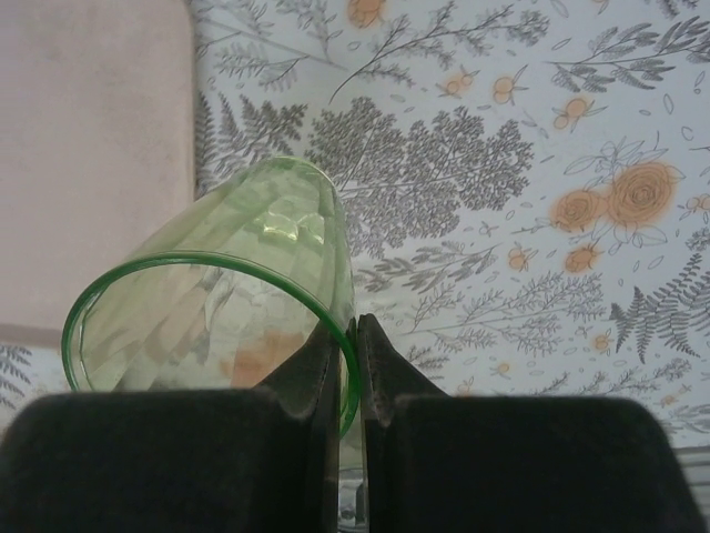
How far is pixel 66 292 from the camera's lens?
0.323m

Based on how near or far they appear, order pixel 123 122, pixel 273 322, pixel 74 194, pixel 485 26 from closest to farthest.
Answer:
pixel 273 322 → pixel 485 26 → pixel 123 122 → pixel 74 194

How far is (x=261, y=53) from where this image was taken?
25.2cm

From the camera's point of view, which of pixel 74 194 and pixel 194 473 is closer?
pixel 194 473

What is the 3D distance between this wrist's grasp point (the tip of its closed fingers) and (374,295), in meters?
0.178

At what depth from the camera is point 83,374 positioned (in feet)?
0.412

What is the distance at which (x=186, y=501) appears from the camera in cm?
3.0

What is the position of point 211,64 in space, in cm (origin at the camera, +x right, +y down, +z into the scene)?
(-8.6, -11.7, 25.5)

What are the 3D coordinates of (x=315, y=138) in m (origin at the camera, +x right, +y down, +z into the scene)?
(-0.026, -0.079, 0.274)

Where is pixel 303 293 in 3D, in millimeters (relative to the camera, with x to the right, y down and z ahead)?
(-14, 8, 116)

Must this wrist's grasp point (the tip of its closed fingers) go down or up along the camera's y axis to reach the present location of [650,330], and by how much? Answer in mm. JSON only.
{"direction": "down", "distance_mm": 33}

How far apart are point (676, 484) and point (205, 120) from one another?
28.5 centimetres

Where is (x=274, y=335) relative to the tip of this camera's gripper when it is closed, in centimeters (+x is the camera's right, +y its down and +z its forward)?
(-3.2, 1.0, 2.7)

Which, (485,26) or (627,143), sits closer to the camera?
(485,26)

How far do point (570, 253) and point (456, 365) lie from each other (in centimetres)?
12.5

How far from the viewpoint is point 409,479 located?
36mm

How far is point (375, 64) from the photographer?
25.5 cm

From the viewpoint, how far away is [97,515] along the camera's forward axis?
0.029 m

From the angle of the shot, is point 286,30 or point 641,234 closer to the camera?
point 286,30

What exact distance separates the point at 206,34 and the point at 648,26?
251 millimetres

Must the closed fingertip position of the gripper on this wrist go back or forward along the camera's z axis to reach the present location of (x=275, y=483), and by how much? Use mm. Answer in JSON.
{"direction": "back", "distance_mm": 109}

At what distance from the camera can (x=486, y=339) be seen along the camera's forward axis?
345 mm

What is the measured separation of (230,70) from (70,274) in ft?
0.628

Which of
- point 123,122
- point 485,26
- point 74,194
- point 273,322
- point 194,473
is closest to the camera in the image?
point 194,473

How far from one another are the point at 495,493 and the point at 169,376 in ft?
0.473

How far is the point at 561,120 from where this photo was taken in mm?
268

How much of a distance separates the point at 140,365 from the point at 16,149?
22.1 centimetres
